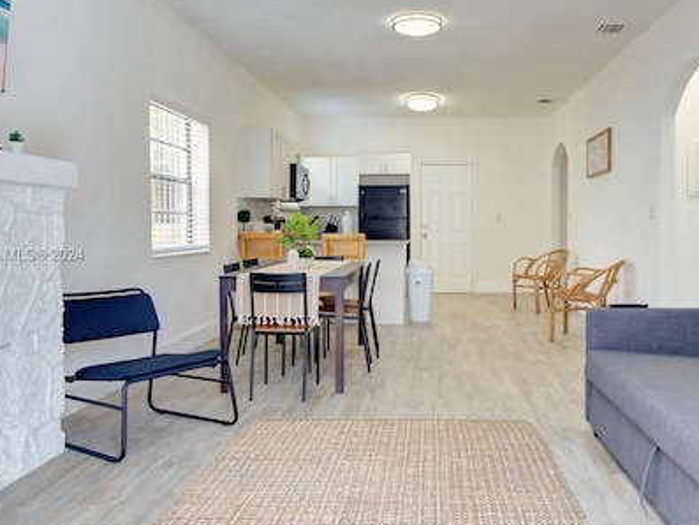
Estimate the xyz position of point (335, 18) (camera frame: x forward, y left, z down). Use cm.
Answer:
(472, 9, -194)

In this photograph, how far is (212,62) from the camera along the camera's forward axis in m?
5.61

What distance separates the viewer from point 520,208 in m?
8.82

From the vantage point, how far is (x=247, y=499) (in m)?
2.38

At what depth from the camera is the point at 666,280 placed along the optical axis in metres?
4.44

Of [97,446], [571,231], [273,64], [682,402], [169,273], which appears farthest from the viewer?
[571,231]

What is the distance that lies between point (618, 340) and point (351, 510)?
146 centimetres

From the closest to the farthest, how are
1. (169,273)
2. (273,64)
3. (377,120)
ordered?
1. (169,273)
2. (273,64)
3. (377,120)

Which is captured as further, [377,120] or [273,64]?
[377,120]

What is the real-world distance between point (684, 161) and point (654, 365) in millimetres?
2998

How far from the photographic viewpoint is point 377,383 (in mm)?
4037

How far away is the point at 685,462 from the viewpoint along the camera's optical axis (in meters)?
1.72

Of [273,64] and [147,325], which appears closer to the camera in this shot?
[147,325]

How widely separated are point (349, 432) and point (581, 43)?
407 centimetres

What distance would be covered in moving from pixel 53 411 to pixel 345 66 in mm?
4432

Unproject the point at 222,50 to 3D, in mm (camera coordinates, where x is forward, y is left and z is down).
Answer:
(5791, 1177, -2022)

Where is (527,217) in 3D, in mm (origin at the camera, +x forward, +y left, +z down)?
(8826, -2762, -694)

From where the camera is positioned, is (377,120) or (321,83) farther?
(377,120)

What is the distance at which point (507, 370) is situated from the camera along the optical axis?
4.27 meters

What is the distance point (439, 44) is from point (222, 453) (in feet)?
13.2

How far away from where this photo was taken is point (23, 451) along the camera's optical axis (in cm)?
270

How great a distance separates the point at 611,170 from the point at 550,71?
50.4 inches

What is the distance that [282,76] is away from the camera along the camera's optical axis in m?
6.70
